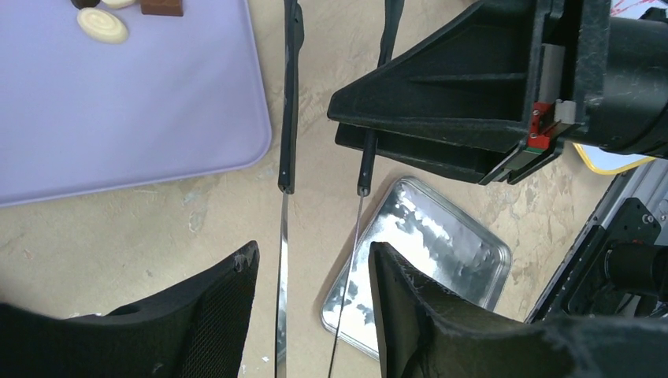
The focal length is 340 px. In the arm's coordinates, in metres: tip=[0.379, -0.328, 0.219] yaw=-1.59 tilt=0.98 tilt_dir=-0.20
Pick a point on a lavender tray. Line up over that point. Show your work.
Lavender tray: at (138, 112)
Where the gripper would land: (278, 240)
Error right in the image: about -0.132 m
Error up in the image: about 0.117 m
Image right, in the arm's axes = (cos(yaw), sin(yaw)) = (cos(-1.59), sin(-1.59)) = (-0.019, -1.000)
Image up, in the arm's axes = (-sin(yaw), cos(yaw)) = (1.000, -0.019)
Move = error right * image right + error up * image up = -0.132 * (-0.019, -1.000) + 0.117 * (1.000, -0.019) = (0.120, 0.130) m
Target = tip + move = (0.379, -0.328) + (0.120, 0.130) = (0.499, -0.198) m
Length of the move = sqrt(0.120^2 + 0.130^2) = 0.177 m
Lined up before moving (within 0.02 m)? 0.177 >= 0.02, so no
